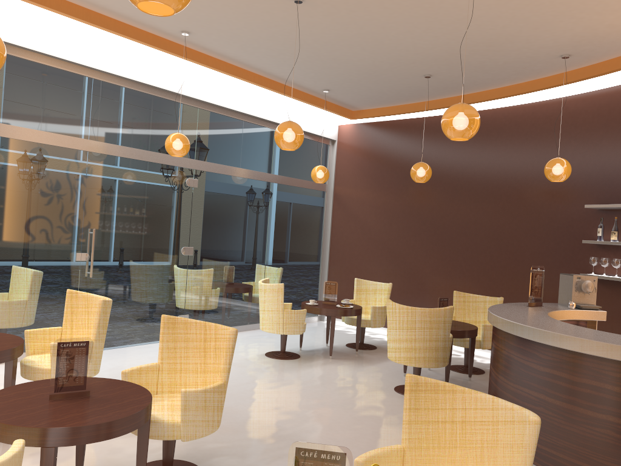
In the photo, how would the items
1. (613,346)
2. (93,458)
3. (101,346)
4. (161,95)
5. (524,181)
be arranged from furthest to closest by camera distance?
(524,181), (161,95), (101,346), (93,458), (613,346)

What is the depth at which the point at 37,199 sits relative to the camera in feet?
20.3

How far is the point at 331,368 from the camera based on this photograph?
22.3 feet

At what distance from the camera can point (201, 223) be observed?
8.04m

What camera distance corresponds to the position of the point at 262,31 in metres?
6.31

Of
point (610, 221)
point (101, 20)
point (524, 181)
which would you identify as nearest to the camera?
point (101, 20)

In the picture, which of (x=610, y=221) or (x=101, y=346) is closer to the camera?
(x=101, y=346)

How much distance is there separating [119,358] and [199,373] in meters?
3.13

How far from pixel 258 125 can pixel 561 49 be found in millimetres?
4606

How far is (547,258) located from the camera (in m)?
7.49

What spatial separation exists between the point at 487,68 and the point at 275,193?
3.95 metres

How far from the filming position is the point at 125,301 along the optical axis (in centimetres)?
712

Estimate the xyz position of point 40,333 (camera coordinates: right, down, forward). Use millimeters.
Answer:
(-2391, 890, 4771)

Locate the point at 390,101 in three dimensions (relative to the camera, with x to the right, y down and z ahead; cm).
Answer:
(135, -223, 908)

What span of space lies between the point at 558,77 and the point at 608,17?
1810mm

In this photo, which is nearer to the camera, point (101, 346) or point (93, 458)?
point (93, 458)

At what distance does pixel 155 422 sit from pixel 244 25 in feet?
14.9

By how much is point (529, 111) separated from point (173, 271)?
5.65m

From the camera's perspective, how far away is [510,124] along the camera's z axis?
26.5 ft

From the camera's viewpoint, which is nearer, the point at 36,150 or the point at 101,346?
the point at 101,346

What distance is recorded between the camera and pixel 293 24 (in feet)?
19.7

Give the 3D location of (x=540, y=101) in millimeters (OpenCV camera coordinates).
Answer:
(3302, -1884, 7716)

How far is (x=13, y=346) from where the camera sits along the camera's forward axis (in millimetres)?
4056
